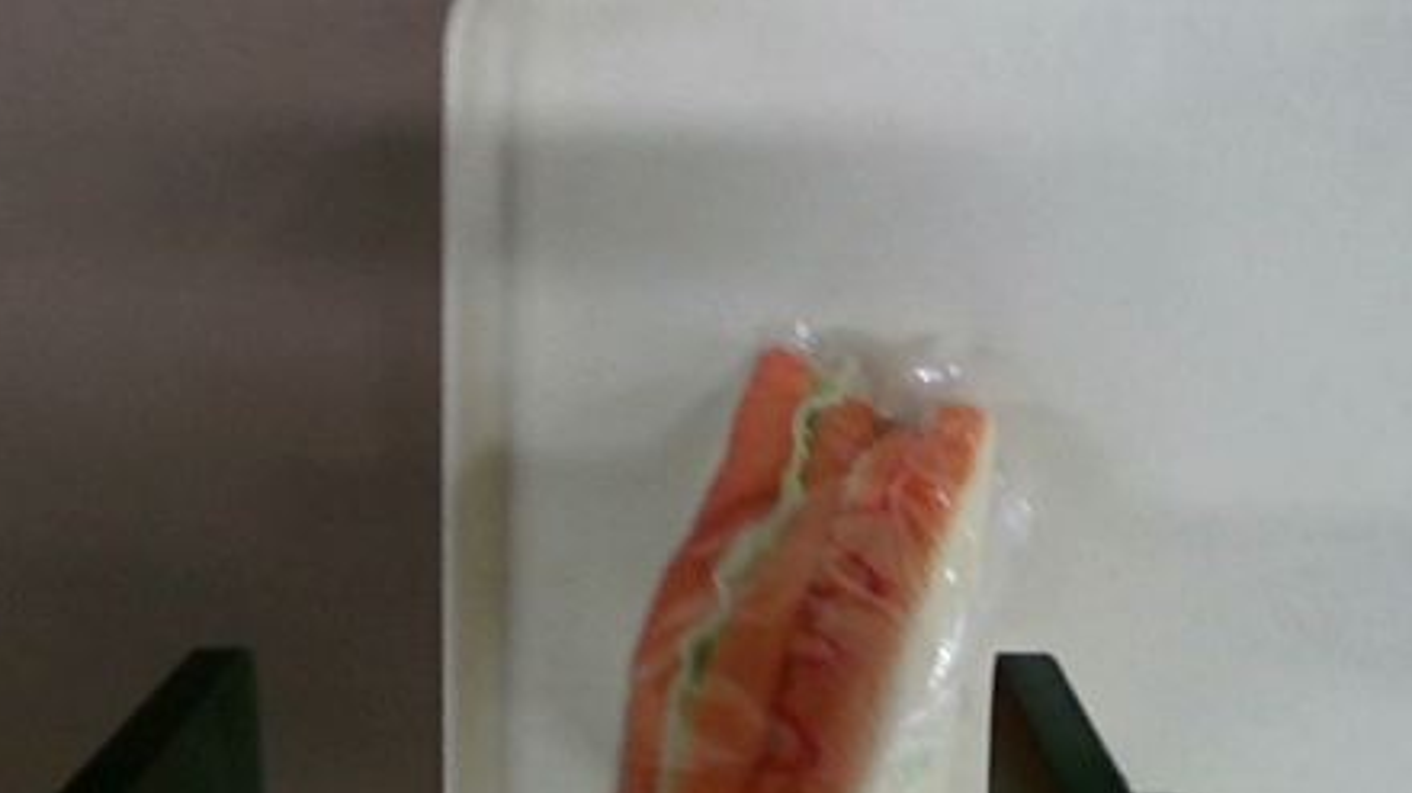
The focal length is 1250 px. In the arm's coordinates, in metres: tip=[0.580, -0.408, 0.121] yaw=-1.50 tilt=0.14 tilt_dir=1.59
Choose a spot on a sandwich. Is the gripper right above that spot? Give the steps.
Sandwich: pixel (800, 675)
Where the gripper would land: (726, 460)
Gap right in the picture ≈ 0.017 m
Gap up in the picture ≈ -0.023 m
Picture right, in the arm's axes = (cos(yaw), sin(yaw)) = (cos(-1.50), sin(-1.50)) = (0.071, -0.997)
Picture up, in the arm's axes = (-sin(yaw), cos(yaw)) = (0.997, 0.071)
Move = gap right × picture right + gap up × picture up = 0.017 × (0.071, -0.997) + (-0.023) × (0.997, 0.071) = (-0.022, -0.019) m
New position = tip + move = (0.580, -0.408) + (-0.022, -0.019) = (0.558, -0.427) m
Length of the move = √((-0.022)² + (-0.019)²) = 0.029 m
Lined up (within 0.02 m)? 0.029 ≥ 0.02, so no
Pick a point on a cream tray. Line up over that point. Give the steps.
Cream tray: pixel (1359, 194)
Where the gripper would land: (726, 460)
Gap right in the picture ≈ 0.126 m
Gap up in the picture ≈ 0.050 m
Picture right, in the arm's axes = (cos(yaw), sin(yaw)) = (cos(-1.50), sin(-1.50)) = (0.071, -0.997)
Picture up, in the arm's axes = (-sin(yaw), cos(yaw)) = (0.997, 0.071)
Move = gap right × picture right + gap up × picture up = 0.126 × (0.071, -0.997) + 0.050 × (0.997, 0.071) = (0.059, -0.122) m
New position = tip + move = (0.580, -0.408) + (0.059, -0.122) = (0.639, -0.530) m
Length of the move = √(0.059² + (-0.122)²) = 0.136 m
Lined up before moving (within 0.02 m)? 0.136 ≥ 0.02, so no
